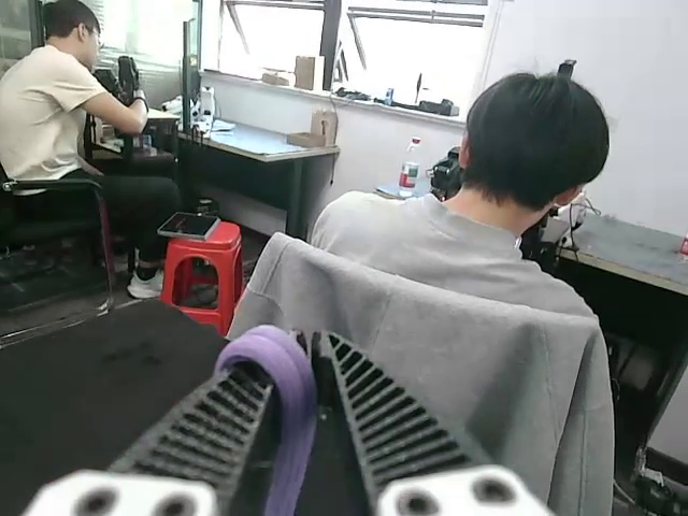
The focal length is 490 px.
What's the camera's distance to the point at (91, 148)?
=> Approx. 219.9 centimeters
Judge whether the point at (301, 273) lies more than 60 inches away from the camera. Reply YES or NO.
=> NO
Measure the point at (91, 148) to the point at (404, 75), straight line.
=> Approx. 154.1 centimeters
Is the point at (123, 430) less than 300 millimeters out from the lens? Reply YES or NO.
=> NO
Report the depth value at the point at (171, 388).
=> Approx. 66.6 centimeters
